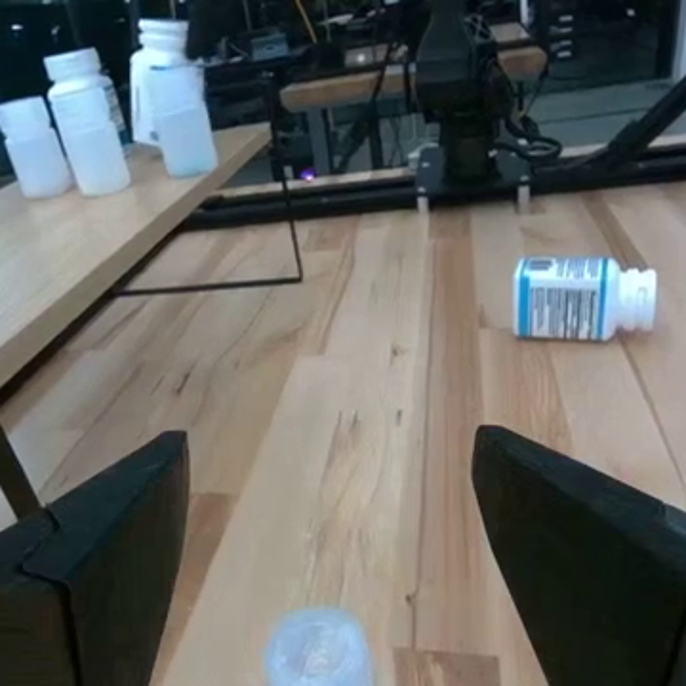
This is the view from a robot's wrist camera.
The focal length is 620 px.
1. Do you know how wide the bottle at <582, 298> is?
5.3 centimeters
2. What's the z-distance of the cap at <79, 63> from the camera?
38.6 centimeters
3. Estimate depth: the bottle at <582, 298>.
39.2 centimeters
